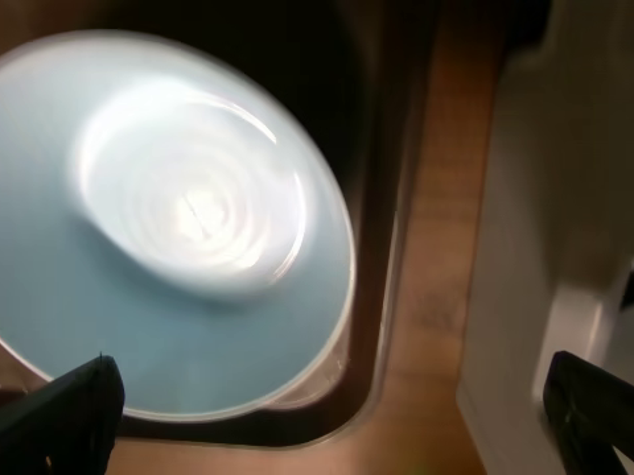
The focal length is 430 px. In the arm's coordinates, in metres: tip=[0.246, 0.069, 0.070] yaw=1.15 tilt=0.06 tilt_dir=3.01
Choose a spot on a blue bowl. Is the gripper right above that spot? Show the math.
Blue bowl: pixel (69, 302)
Spot straight below the gripper: (327, 299)
Error right in the picture ≈ -0.093 m
Error up in the picture ≈ -0.011 m
Picture right, in the arm's axes = (cos(yaw), sin(yaw)) = (cos(1.15), sin(1.15)) = (0.408, 0.913)
Picture up, in the arm's axes = (-sin(yaw), cos(yaw)) = (-0.913, 0.408)
Move = error right × picture right + error up × picture up = -0.093 × (0.408, 0.913) + (-0.011) × (-0.913, 0.408) = (-0.028, -0.089) m
Target = tip + move = (0.246, 0.069) + (-0.028, -0.089) = (0.218, -0.020) m
Length of the move = √((-0.028)² + (-0.089)²) = 0.093 m
Lined up (within 0.02 m)? 0.093 ≥ 0.02, so no
